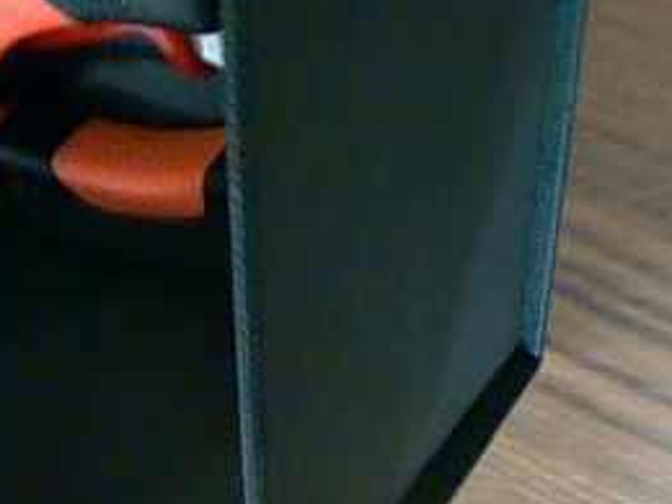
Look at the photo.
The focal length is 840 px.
extra depth of the spot at (1, 14) over the spot at (259, 208): 3 inches
the spot at (52, 427) / the spot at (259, 208) distance: 3 inches
the spot at (461, 120)–the spot at (1, 14) distance: 3 inches
